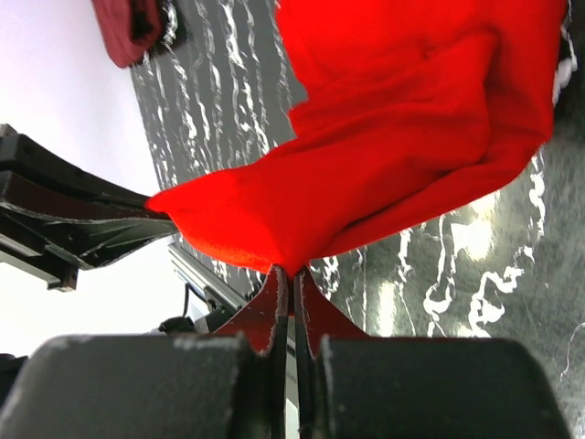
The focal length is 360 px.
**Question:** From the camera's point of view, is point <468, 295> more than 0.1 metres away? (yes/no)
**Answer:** yes

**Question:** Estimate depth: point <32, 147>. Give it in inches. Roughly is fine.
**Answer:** Roughly 9 inches from the viewpoint.

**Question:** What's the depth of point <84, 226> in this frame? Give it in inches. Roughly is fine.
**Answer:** Looks like 10 inches.

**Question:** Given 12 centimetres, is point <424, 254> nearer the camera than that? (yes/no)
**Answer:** no

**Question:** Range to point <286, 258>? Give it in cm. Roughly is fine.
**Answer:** Estimated at 14 centimetres.

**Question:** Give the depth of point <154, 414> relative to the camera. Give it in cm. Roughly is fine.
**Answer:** Roughly 3 centimetres.

